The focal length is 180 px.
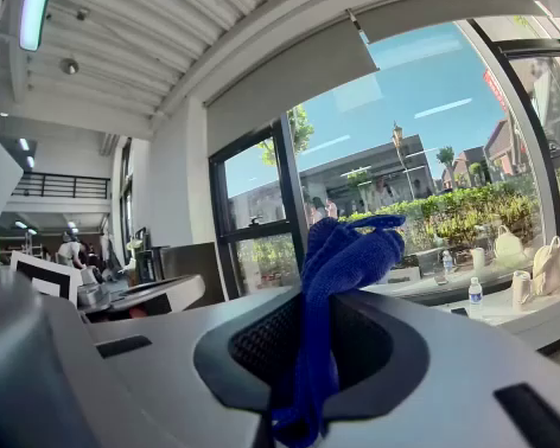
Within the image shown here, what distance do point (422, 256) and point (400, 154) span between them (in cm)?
69.0

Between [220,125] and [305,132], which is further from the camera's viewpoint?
[220,125]

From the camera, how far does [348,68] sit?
860 mm

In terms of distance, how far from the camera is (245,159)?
1591mm

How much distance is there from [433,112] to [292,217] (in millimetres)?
1236

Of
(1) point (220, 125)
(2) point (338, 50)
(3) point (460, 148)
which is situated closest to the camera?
(3) point (460, 148)

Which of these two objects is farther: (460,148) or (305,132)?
(305,132)

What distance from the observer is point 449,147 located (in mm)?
743

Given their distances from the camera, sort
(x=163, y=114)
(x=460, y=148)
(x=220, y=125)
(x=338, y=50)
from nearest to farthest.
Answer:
1. (x=460, y=148)
2. (x=338, y=50)
3. (x=220, y=125)
4. (x=163, y=114)

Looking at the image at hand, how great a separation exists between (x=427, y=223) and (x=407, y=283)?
42.8cm

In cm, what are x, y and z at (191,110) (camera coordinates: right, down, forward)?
(-97.7, -113.7, 161.5)

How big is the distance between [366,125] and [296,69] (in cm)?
70.2

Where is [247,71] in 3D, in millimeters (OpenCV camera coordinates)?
(-365, -1377, 1322)

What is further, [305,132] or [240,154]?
[240,154]

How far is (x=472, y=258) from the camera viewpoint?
28.81 inches

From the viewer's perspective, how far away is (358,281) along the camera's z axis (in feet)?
0.319

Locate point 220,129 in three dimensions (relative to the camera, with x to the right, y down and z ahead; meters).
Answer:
(-0.614, -0.893, 1.598)

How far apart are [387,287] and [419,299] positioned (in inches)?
9.09

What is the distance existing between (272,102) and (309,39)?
61.5cm

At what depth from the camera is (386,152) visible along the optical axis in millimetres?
983

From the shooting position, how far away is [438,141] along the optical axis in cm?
77.7

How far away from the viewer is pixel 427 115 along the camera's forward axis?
784 millimetres

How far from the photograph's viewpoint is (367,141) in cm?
104.6
